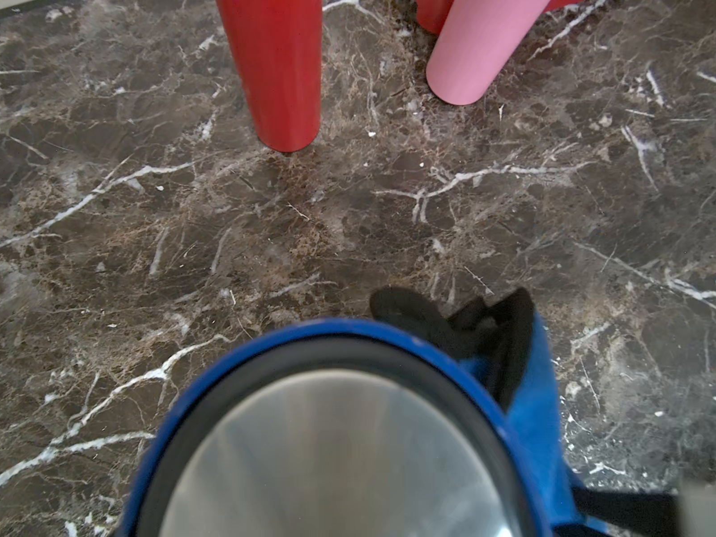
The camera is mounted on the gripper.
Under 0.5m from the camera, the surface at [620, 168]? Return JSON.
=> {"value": true}
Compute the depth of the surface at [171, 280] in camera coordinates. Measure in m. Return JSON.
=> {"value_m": 0.251}
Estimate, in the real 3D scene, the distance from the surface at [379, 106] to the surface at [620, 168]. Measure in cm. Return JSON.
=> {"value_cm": 24.9}
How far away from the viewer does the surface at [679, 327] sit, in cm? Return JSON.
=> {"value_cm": 30.9}
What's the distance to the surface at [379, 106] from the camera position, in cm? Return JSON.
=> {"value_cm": 30.7}
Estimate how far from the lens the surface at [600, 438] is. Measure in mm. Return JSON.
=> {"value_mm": 281}
